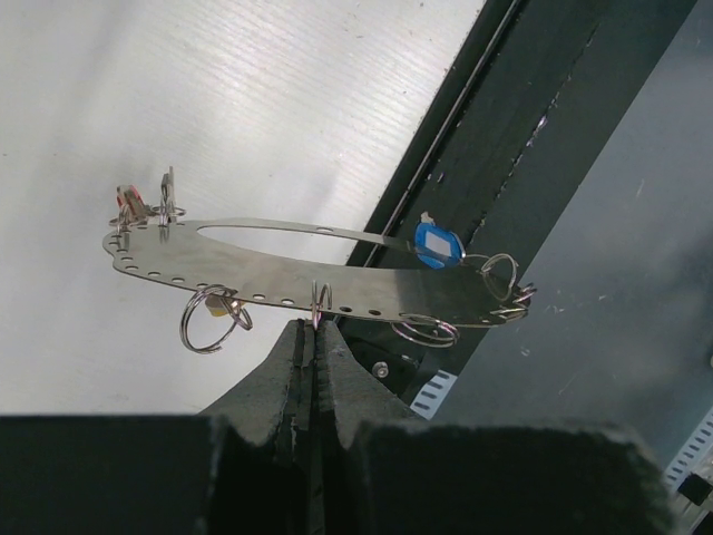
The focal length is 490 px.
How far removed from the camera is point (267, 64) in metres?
0.32

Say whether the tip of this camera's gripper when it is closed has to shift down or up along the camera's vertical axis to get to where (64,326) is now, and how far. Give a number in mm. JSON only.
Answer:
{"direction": "down", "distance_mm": 22}

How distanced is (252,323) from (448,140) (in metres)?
0.20

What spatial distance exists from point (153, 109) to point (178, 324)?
15.2 cm

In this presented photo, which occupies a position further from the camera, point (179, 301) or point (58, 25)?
point (179, 301)

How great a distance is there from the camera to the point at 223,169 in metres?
0.33

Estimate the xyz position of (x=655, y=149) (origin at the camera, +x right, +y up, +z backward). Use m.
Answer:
(0.260, 0.102, -0.438)

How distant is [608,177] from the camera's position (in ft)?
1.42

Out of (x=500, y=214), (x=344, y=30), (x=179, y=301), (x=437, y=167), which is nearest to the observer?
(x=344, y=30)

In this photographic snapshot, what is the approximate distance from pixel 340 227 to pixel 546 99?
191 millimetres

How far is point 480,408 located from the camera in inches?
18.49

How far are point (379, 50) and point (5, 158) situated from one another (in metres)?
0.25

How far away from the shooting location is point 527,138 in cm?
39.4

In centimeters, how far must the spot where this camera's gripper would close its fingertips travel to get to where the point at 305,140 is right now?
22.1

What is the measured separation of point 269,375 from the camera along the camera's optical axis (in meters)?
0.10

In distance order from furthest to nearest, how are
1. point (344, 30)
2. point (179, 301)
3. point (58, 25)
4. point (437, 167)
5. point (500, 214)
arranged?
point (500, 214), point (437, 167), point (179, 301), point (344, 30), point (58, 25)

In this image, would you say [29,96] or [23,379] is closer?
[29,96]

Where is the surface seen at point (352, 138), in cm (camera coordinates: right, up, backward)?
(-0.3, 9.2, -35.0)

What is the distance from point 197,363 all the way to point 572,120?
0.35 metres

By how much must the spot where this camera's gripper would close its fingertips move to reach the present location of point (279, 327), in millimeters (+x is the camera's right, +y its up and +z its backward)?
(-49, -27, -230)

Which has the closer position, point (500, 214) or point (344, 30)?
point (344, 30)

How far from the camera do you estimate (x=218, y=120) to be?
31.7 cm

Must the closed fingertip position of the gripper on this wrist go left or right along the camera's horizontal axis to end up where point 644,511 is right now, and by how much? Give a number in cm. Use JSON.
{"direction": "right", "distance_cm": 3.0}

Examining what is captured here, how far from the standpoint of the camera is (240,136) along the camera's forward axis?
32.4cm

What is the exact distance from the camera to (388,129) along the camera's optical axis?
0.36 m

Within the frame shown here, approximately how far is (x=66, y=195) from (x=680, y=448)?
68.7 centimetres

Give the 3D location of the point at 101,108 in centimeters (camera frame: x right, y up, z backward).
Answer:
(-16.1, 10.0, -29.3)
